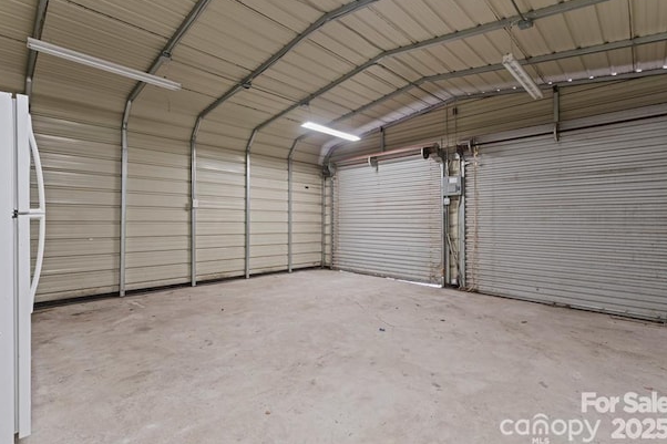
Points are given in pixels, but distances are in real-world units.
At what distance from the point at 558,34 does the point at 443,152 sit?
9.57 feet

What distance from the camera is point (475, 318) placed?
4453mm

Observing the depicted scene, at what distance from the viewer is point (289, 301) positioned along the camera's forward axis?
5411mm

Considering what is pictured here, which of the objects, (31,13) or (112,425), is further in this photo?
(31,13)

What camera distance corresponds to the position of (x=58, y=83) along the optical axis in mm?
4887

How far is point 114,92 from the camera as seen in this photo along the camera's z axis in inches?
209

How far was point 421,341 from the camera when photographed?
357 cm

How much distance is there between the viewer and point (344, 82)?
18.5 feet

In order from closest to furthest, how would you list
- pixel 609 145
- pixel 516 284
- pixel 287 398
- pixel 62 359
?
pixel 287 398, pixel 62 359, pixel 609 145, pixel 516 284

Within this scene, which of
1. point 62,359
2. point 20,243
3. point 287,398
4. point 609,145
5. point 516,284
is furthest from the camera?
point 516,284

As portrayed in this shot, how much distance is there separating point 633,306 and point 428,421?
14.6 ft

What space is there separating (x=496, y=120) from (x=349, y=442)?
607 centimetres

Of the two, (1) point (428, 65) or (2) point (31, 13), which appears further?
(1) point (428, 65)

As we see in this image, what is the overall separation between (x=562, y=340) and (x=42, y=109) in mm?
8120

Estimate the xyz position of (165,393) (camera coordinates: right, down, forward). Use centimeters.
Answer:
(-134, 138, 253)

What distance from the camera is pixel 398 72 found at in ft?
17.5

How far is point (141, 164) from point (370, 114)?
487 cm

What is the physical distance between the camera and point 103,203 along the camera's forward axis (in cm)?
566

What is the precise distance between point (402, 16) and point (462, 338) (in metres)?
4.02

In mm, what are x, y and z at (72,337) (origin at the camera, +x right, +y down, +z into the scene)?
(-3066, 1357, 3749)

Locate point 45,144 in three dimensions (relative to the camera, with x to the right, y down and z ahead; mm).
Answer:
(-4626, -1251, 5138)

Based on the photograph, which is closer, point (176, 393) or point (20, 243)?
point (20, 243)

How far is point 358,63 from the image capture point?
5045 mm
